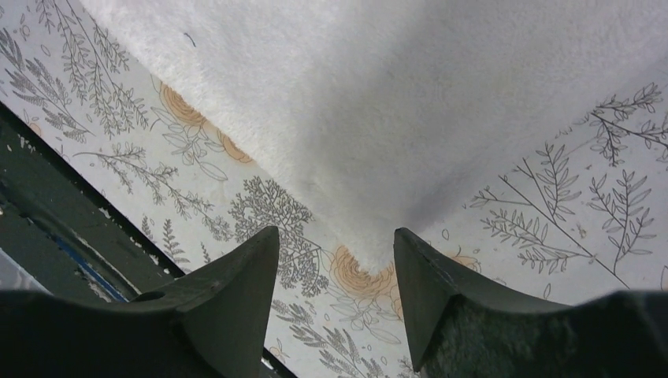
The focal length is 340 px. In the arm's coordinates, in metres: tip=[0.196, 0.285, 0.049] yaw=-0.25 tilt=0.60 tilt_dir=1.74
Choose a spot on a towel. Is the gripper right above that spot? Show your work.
Towel: at (379, 98)
Going straight down, the gripper lands at: (357, 200)
Gap right in the image: about 0.012 m
Gap up in the image: about 0.055 m
Image right, in the arm's axes = (cos(yaw), sin(yaw)) = (cos(-0.25), sin(-0.25)) = (0.969, -0.247)
Image up, in the arm's axes = (-sin(yaw), cos(yaw)) = (0.247, 0.969)
Move = gap right * image right + gap up * image up = 0.012 * (0.969, -0.247) + 0.055 * (0.247, 0.969) = (0.025, 0.050) m
Target = tip + move = (0.196, 0.285) + (0.025, 0.050) = (0.221, 0.335) m
Distance to move = sqrt(0.025^2 + 0.050^2) = 0.056 m
Lined up (within 0.02 m)? 0.056 >= 0.02, so no
